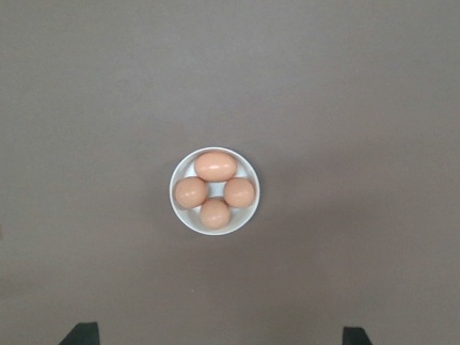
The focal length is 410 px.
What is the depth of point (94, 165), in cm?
58.4
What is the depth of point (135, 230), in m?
0.602
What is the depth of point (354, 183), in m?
0.599
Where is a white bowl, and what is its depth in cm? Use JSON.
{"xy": [184, 170], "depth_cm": 56.5}
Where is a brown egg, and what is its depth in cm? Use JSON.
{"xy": [215, 167], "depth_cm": 54.5}
